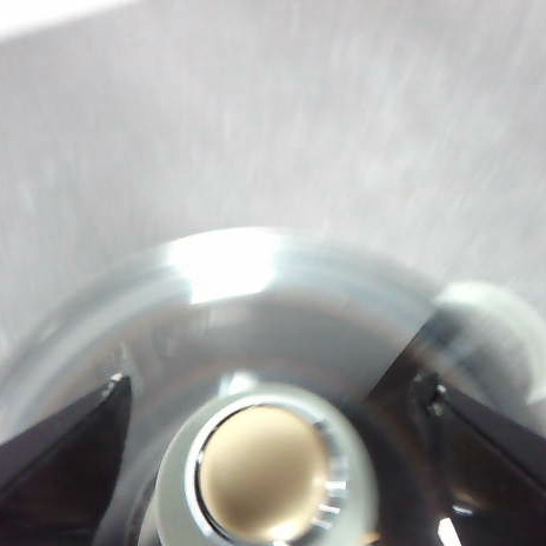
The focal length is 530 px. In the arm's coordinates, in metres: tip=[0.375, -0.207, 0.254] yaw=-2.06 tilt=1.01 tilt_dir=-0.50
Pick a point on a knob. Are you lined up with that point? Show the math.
Knob: pixel (265, 472)
Where the gripper would land if it went straight down: (271, 451)
Offset right in the image: about -0.001 m
Offset up in the image: about -0.006 m
Image right, in the arm's axes = (cos(yaw), sin(yaw)) = (cos(-2.06), sin(-2.06)) = (-0.470, -0.883)
Image up, in the arm's axes = (-sin(yaw), cos(yaw)) = (0.883, -0.470)
Move = offset right * image right + offset up * image up = -0.001 * (-0.470, -0.883) + (-0.006) * (0.883, -0.470) = (-0.005, 0.004) m
Goal = tip + move = (0.375, -0.207) + (-0.005, 0.004) = (0.370, -0.203) m
Length of the move = sqrt((-0.005)^2 + 0.004^2) = 0.006 m
Lined up (within 0.02 m)? 0.006 < 0.02, so yes
